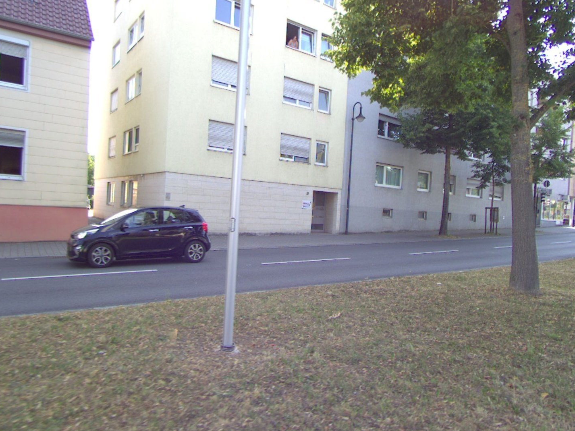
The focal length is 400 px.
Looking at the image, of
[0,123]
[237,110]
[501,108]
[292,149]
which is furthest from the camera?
[292,149]

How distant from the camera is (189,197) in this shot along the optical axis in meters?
16.4

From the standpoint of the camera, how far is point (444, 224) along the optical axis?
24041mm

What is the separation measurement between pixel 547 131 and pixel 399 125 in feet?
58.2

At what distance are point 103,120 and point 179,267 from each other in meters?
18.6

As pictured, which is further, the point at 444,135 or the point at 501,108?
the point at 444,135

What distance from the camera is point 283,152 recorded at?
1979 cm

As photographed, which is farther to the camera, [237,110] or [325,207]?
[325,207]

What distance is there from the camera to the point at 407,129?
2185cm

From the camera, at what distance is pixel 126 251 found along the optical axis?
9563 millimetres

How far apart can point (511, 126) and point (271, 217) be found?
13239mm

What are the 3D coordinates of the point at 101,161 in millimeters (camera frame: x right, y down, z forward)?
(-11610, -3241, 24063)

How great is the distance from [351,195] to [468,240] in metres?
6.16

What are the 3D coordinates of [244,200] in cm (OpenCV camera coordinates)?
(-197, -64, 1808)

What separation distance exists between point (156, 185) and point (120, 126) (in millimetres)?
6629

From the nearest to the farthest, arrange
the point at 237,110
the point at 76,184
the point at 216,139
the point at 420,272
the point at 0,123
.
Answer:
the point at 237,110, the point at 420,272, the point at 0,123, the point at 76,184, the point at 216,139

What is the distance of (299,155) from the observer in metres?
20.3

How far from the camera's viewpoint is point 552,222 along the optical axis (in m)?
40.8

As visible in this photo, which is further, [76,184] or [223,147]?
[223,147]

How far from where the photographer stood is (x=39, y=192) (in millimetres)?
12963

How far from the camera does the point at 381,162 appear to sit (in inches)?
950

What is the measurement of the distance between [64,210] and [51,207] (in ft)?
1.34

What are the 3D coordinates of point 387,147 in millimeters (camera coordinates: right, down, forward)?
(5968, -3919, 24207)
